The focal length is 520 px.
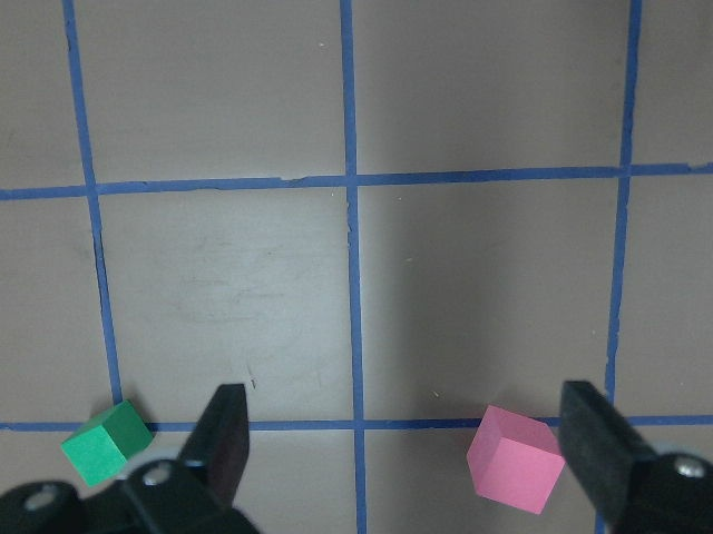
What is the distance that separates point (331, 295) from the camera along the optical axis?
48.7 centimetres

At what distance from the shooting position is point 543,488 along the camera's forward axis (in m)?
0.448

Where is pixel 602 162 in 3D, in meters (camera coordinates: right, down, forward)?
(0.207, -0.090, 0.454)

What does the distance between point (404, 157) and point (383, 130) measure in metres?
0.030

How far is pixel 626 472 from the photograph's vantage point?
10.7 cm

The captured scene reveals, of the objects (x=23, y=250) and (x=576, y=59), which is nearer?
(x=576, y=59)

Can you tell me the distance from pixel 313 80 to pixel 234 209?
13.4 centimetres

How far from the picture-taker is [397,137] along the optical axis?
0.457 metres

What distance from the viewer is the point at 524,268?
0.475 meters

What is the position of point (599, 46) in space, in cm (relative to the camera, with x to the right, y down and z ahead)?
(19.7, -18.5, 43.6)

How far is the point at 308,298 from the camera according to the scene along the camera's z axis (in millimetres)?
489

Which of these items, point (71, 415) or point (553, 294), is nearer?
point (553, 294)

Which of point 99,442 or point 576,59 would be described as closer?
point 576,59

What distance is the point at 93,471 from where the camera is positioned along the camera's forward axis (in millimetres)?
473

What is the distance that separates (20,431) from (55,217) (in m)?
0.227

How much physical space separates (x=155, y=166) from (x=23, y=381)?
25.8 centimetres

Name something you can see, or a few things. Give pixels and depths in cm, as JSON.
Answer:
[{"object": "pink cube", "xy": [513, 458], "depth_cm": 44.4}, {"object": "green cube", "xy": [106, 442], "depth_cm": 46.8}]

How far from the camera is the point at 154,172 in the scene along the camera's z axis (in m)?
0.471
